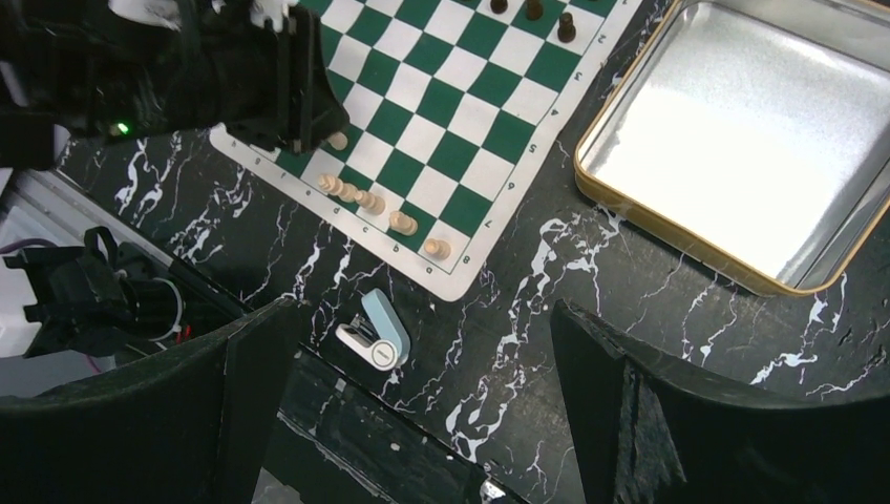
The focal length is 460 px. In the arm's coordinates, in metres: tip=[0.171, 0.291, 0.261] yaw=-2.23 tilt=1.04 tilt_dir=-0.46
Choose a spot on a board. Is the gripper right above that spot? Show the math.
Board: at (462, 83)
Spot straight below the gripper: (525, 314)
Offset right in the image ≈ -0.050 m
Offset up in the image ≈ 0.209 m
Image right, in the arm's axes = (cos(yaw), sin(yaw)) = (cos(-2.23), sin(-2.23)) = (-0.612, -0.790)
Image up, in the arm's axes = (-sin(yaw), cos(yaw)) = (0.790, -0.612)
Move = offset right × image right + offset up × image up = -0.050 × (-0.612, -0.790) + 0.209 × (0.790, -0.612) = (0.196, -0.088) m
Target = tip + move = (0.171, 0.291) + (0.196, -0.088) = (0.367, 0.203) m
Distance to move = √(0.196² + (-0.088)²) = 0.215 m
Lined up (within 0.02 m)? 0.215 ≥ 0.02, so no
